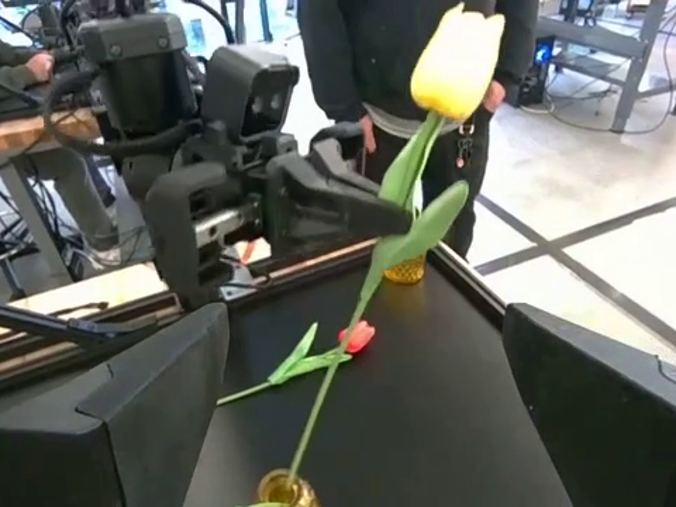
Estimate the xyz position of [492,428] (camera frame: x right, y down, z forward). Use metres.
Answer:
(0.170, 0.194, 0.506)

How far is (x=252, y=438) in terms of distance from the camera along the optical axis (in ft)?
1.69

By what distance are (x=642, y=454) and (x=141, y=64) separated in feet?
0.96

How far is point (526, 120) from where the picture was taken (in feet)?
10.76

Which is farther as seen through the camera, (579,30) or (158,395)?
(579,30)

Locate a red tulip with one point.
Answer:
[358,335]

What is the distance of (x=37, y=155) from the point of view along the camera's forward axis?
1.59 m

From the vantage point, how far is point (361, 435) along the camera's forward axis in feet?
1.67

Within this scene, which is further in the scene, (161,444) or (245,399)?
(245,399)

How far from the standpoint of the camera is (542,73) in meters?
3.38

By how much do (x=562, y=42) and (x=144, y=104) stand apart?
3809 millimetres

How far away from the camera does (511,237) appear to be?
7.154 ft

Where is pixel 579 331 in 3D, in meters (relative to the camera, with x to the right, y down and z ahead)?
(0.047, 0.015, 0.089)

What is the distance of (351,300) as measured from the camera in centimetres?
68.5

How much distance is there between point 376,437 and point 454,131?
0.86 meters

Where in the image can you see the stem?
[366, 289]

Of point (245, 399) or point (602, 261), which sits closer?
point (245, 399)

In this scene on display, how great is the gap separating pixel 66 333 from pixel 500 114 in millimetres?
3436

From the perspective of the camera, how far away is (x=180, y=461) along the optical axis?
0.08m
